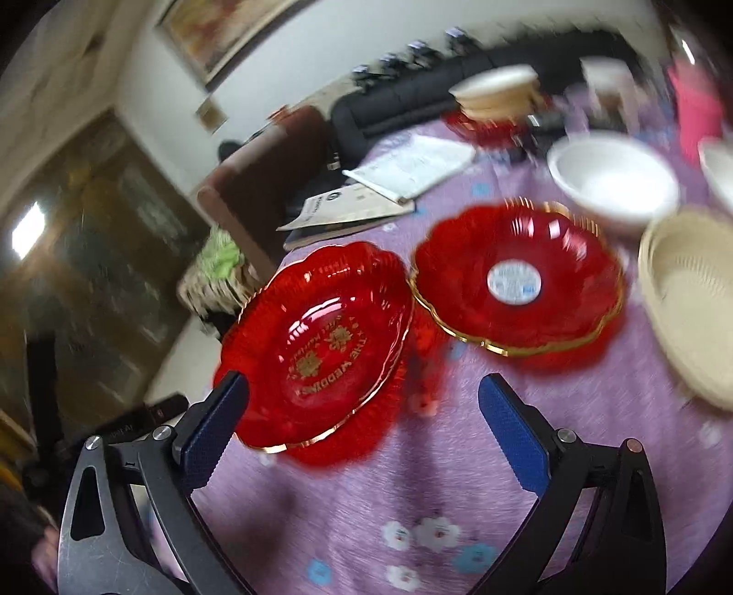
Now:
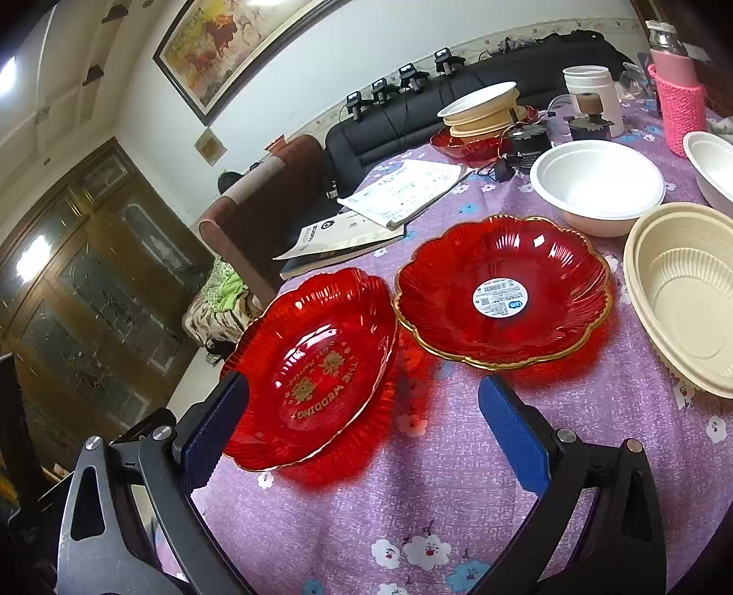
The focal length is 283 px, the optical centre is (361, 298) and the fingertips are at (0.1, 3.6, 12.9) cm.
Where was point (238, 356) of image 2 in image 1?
[239, 328]
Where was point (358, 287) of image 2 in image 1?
[369, 261]
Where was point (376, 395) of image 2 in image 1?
[389, 375]
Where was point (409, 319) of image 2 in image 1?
[426, 297]
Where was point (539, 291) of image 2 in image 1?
[552, 280]
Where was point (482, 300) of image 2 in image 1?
[496, 283]
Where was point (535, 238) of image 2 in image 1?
[551, 227]
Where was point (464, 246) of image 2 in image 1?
[480, 228]
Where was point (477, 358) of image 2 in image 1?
[492, 341]
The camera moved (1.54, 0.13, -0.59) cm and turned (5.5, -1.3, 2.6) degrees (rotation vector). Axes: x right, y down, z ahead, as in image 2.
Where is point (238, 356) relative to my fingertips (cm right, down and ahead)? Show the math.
In image 1: (239, 328)
Lens distortion: too large to triangulate
Depth by eye ≈ 28.7 cm
Right of the camera ≈ -13.5 cm
Down from the camera ≈ 6.4 cm
From the fingertips = (right, down, depth) − fingertips = (-13.5, 6.4, 28.7) − (0.1, 3.6, 12.9) = (-13.6, 2.8, 15.8) cm
Would the fingertips close on that exact spot? no
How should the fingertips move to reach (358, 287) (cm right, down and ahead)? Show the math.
In image 1: (369, 261)
Lens distortion: small
Without the rotation = (369, 261) rotated by (-5.5, 1.3, -2.6) degrees = (374, 288)
Parallax in x = 374 − 358 = 16 px
Pixels from centre = 374 − 361 = 13 px
Depth = (focal length × move right − pixels from centre × move ahead) / parallax = (283 × 1.54 − 13 × (-0.59)) / 16 = (435.82 − (-7.67)) / 16 = 443.49 / 16 = 27.7 cm
Right of the camera = (x − centre x) × depth / focal length = (358 − 361) × 27.7 / 283 = -0.3 cm
Down from the camera = (y − centre y) × depth / focal length = (287 − 298) × 27.7 / 283 = -1.1 cm
From the fingertips = (right, down, depth) − fingertips = (-0.3, -1.1, 27.7) − (0.1, 3.6, 12.9) = (-0.4, -4.7, 14.8) cm
Would the fingertips close on that exact spot? no
